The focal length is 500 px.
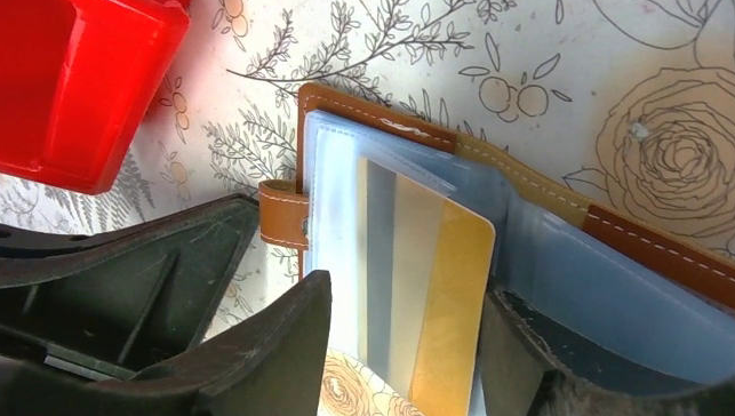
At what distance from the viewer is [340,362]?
0.213 m

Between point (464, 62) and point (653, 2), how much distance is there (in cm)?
4.6

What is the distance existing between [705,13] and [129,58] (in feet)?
0.535

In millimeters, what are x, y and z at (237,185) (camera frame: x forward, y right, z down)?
(217, -55, -9)

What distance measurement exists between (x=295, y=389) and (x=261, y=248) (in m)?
0.126

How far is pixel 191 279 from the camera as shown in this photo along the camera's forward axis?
0.206 meters

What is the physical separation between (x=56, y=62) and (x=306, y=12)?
0.150m

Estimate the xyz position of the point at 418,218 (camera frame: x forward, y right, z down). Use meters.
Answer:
(0.137, 0.015, 0.003)

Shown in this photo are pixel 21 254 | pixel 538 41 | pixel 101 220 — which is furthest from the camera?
pixel 101 220

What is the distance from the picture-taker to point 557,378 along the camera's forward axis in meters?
0.068

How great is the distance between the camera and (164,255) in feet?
0.659

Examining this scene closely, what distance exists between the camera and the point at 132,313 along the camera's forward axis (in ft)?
0.673

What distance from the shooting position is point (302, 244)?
180 millimetres

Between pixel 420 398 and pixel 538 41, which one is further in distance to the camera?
pixel 420 398

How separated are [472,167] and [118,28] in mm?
117

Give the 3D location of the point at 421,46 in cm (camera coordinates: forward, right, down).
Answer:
(13.7, 1.5, -4.5)

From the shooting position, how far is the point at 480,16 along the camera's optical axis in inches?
4.88

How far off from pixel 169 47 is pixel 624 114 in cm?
13.8

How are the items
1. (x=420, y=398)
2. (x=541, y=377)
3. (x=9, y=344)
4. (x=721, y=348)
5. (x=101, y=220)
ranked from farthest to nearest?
(x=101, y=220) → (x=9, y=344) → (x=420, y=398) → (x=721, y=348) → (x=541, y=377)

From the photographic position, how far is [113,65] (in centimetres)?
17.2

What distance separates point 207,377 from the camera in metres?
0.071

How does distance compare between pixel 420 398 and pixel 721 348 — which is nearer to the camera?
pixel 721 348

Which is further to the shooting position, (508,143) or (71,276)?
(71,276)
